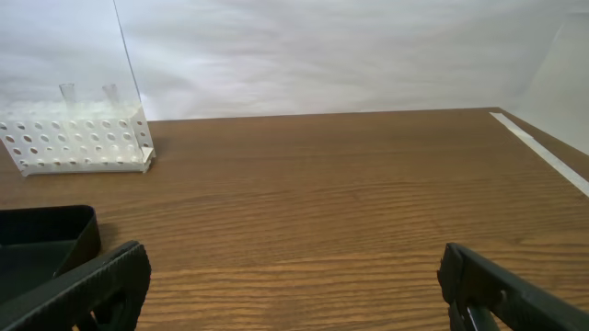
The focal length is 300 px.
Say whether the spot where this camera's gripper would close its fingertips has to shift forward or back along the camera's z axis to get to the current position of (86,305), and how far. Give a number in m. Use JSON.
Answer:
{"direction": "back", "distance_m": 0.027}

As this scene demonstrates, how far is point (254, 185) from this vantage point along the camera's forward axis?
0.424m

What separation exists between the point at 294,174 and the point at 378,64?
0.307 metres

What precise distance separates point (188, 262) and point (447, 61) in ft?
1.977

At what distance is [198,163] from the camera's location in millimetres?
472

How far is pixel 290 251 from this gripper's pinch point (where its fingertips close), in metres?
0.233

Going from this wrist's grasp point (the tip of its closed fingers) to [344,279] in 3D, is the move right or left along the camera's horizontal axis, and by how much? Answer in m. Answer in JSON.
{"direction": "right", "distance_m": 0.048}

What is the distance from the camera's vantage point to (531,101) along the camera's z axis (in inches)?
25.57

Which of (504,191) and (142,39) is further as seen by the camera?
(142,39)

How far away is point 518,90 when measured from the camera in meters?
0.661

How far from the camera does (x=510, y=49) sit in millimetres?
606

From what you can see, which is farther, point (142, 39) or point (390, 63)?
point (390, 63)

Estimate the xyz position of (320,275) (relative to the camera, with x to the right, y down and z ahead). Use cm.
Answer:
(2.6, 10.6, 29.7)

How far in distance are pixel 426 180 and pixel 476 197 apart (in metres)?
0.066

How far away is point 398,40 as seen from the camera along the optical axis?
571 mm

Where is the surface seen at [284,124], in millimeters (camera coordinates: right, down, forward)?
(-20, -86, 591)

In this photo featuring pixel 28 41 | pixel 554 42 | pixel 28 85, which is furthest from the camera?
pixel 554 42

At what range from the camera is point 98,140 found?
414 millimetres

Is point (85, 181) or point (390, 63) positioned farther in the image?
point (390, 63)

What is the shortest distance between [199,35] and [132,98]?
0.590ft

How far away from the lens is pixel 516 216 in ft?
1.229

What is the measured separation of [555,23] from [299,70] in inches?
20.11

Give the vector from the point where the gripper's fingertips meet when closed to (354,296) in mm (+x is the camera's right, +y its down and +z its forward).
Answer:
(55, 90, 180)

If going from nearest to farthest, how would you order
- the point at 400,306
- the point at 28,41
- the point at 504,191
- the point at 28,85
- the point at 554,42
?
the point at 400,306 < the point at 504,191 < the point at 28,41 < the point at 28,85 < the point at 554,42

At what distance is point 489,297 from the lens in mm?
72

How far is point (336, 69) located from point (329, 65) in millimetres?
16

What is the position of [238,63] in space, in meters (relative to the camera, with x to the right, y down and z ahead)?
(-0.105, -0.196, 0.561)
